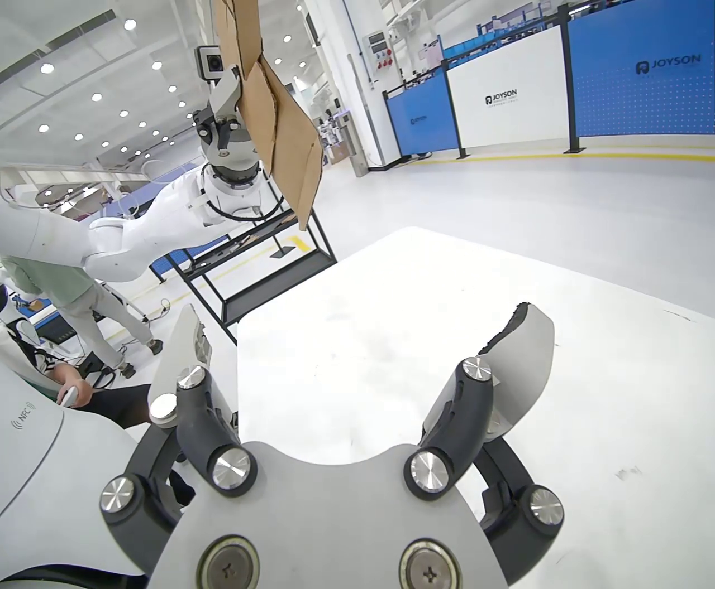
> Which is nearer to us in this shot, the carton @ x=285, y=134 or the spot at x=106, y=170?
The carton @ x=285, y=134.
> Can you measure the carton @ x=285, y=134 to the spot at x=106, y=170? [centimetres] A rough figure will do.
714cm.
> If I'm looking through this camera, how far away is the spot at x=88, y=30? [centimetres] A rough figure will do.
319cm.
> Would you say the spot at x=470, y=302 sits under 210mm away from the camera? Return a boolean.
False
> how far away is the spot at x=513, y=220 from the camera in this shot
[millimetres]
1805mm.
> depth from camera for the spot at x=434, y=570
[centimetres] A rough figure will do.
5cm.
